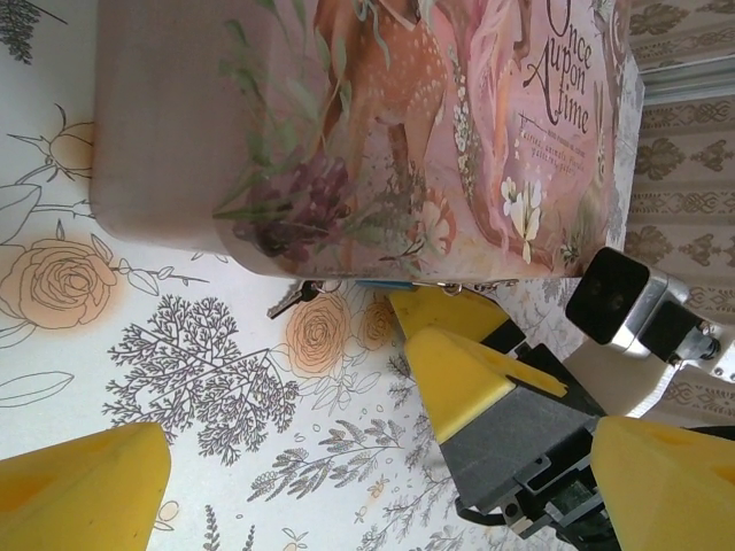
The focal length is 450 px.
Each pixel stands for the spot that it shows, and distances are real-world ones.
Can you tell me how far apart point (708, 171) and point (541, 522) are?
27.30 inches

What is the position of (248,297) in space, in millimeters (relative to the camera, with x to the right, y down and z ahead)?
(-49, 9, 178)

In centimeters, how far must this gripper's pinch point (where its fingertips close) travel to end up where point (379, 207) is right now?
5.1

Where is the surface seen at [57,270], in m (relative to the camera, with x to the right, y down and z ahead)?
(-0.090, -0.002, 0.128)

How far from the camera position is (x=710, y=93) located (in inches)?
26.19

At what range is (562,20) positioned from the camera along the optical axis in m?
0.17

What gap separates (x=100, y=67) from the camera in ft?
0.41

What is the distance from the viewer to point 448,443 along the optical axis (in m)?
0.16

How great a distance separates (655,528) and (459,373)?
3.48 inches

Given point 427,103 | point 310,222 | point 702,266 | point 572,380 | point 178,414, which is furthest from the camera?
point 702,266

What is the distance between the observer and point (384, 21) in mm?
97

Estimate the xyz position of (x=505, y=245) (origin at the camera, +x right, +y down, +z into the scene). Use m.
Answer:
(0.046, -0.011, 0.152)

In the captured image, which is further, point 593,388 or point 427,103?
point 593,388

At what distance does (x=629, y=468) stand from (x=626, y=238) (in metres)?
0.74

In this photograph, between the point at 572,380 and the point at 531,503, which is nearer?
the point at 531,503

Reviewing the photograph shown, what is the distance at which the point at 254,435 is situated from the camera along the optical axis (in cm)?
18.7

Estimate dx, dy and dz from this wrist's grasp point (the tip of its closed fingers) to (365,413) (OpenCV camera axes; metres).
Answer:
(-0.005, 0.040, 0.147)

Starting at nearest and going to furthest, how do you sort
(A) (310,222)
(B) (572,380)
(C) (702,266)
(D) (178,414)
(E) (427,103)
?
(A) (310,222), (E) (427,103), (D) (178,414), (B) (572,380), (C) (702,266)

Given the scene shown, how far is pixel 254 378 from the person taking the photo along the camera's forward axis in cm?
18.4

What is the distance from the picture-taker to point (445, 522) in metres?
0.32

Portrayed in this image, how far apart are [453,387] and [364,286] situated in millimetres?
84

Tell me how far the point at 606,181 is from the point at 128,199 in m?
0.23

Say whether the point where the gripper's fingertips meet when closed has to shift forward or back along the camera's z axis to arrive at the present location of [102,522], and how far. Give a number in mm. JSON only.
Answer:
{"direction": "back", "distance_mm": 20}

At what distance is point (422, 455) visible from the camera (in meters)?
0.29

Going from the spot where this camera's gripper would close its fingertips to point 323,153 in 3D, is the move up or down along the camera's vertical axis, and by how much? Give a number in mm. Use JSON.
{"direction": "up", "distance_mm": 59}

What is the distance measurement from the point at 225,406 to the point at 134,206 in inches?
3.63

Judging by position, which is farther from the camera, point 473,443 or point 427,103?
point 473,443
